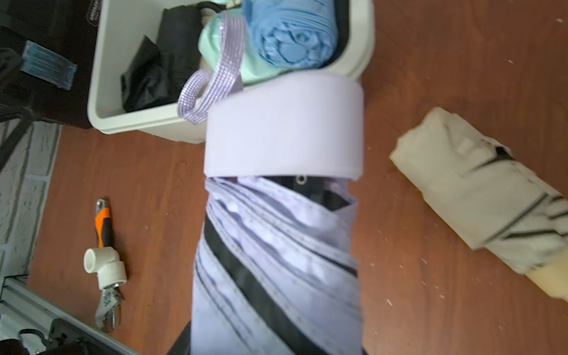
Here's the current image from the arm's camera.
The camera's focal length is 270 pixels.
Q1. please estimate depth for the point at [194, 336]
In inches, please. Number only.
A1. 2.9

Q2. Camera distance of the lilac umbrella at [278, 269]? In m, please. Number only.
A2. 0.069

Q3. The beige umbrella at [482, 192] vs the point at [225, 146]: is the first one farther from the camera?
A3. yes

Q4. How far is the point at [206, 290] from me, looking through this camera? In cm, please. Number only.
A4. 7.5

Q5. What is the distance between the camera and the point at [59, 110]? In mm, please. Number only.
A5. 462

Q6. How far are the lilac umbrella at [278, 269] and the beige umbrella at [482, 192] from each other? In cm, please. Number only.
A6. 22.3

